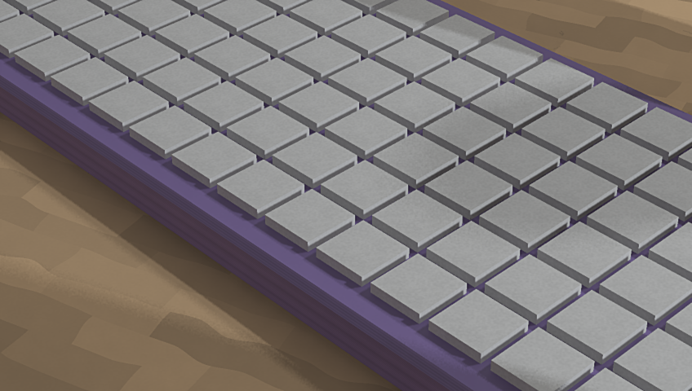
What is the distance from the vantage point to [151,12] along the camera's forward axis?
453 millimetres

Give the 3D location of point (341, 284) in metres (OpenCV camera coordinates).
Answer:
(-0.001, 0.021, 0.347)

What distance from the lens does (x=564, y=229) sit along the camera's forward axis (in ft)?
1.194

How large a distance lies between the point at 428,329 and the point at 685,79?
0.159m

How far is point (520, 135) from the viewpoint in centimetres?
39.9

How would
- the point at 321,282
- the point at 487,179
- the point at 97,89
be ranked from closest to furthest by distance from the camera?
1. the point at 321,282
2. the point at 487,179
3. the point at 97,89

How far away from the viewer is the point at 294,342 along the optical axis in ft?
1.153

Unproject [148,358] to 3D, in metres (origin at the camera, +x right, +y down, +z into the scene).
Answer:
(-0.047, 0.039, 0.348)

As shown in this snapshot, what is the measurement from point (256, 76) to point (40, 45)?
0.069 m

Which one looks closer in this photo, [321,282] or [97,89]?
[321,282]

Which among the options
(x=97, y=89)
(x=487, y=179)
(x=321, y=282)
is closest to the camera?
(x=321, y=282)

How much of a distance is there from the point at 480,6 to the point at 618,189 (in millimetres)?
131

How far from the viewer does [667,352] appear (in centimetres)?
32.2

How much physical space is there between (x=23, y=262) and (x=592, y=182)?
14.9 centimetres

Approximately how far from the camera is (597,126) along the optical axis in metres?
0.397

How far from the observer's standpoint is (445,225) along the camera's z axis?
0.361 meters

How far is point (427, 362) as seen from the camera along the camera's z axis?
0.325m

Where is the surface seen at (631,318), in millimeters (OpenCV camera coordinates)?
(65, 28, 331)

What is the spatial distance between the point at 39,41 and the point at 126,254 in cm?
9.5

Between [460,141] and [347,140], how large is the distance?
31 mm

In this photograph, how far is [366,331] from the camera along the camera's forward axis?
33.6 cm

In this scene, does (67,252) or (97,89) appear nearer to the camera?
(67,252)

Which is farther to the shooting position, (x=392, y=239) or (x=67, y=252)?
(x=67, y=252)
